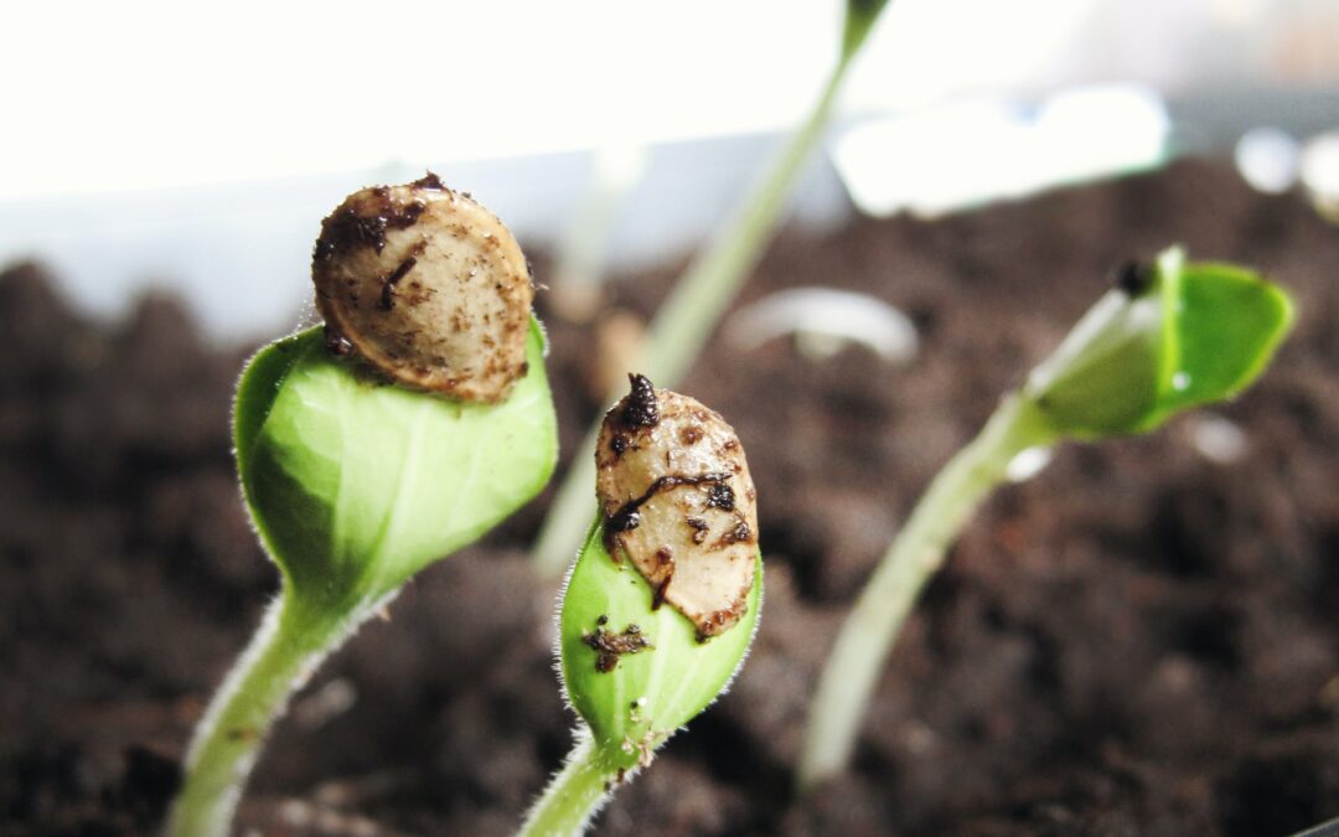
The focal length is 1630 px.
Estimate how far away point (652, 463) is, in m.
0.086
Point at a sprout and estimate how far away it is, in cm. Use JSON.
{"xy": [1055, 402], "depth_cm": 12.4}
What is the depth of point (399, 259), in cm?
8.7
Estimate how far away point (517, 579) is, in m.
0.175
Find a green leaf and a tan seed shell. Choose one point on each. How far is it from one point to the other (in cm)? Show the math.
Green leaf: at (380, 466), depth: about 9.5 cm
Tan seed shell: at (680, 502), depth: about 8.6 cm
Difference across the image: about 1.8 cm
Depth difference = 9.5 - 8.6 = 0.9 cm
Straight-line distance = sqrt(difference across the image^2 + depth difference^2) = sqrt(1.8^2 + 0.9^2) = 2.0 cm
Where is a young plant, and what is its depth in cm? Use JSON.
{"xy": [372, 444], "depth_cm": 9.4}
